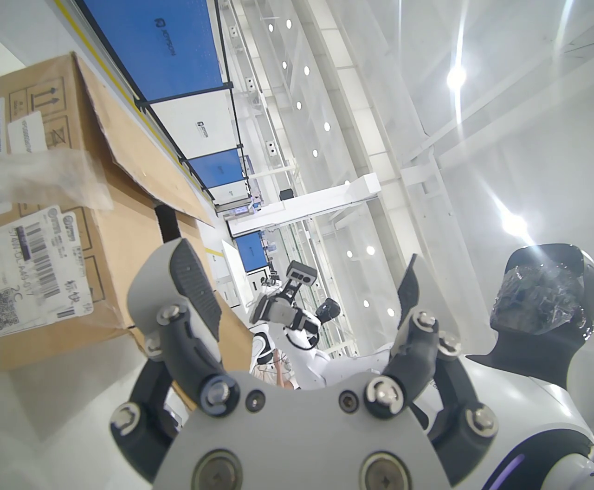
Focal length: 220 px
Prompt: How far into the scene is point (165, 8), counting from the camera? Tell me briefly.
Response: Somewhere near 1.62 m.

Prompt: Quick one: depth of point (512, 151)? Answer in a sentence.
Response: The depth is 3.83 m.

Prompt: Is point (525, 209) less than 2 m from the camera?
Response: No.

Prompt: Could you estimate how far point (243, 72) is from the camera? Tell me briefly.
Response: Maybe 6.37 m.

